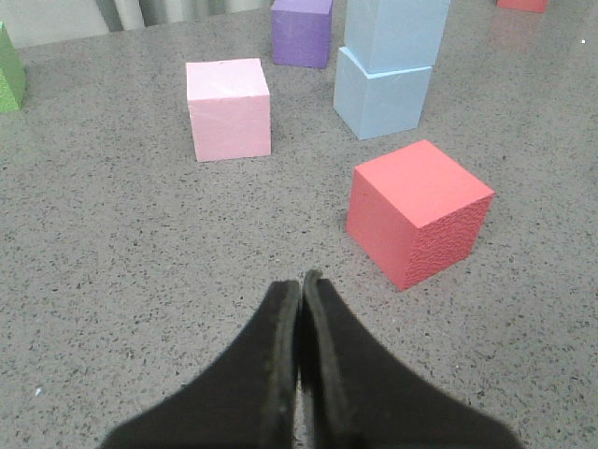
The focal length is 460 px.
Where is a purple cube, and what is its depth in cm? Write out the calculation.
Location: (302, 22)
Endpoints: (272, 34), (331, 34)
Size in the image = 331 - 272 = 59 px
Real size: about 6.2 cm
Depth = focal length * real size / size in the image = 460 * 6.2 / 59 = 48.3 cm
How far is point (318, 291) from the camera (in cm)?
11.2
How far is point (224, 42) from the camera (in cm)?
54.7
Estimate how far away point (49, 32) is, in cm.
53.1
